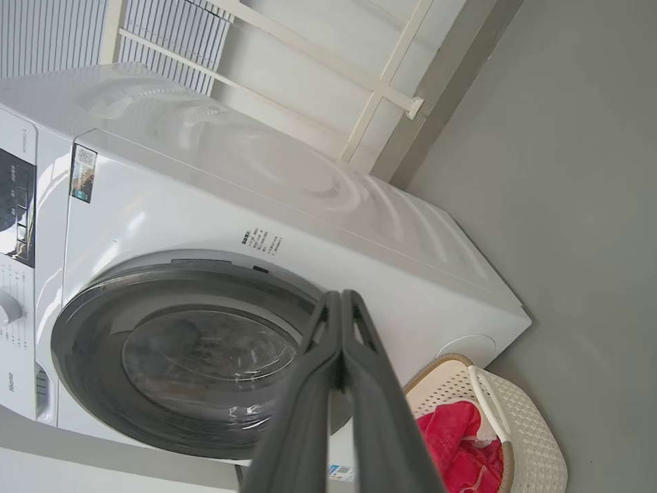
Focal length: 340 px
Query: Less than 230 mm between the lens and the control panel @ [2, 199]?
(1) Yes (2) No
Result: 2
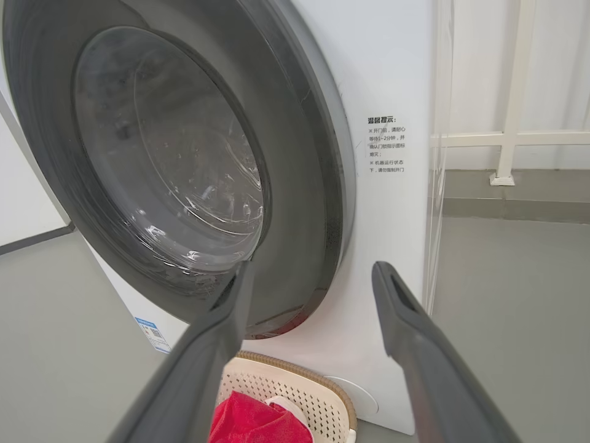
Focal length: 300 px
Query: Less than 530 mm between the lens and the white railing @ [515, 139]?
(1) Yes (2) No
Result: 2
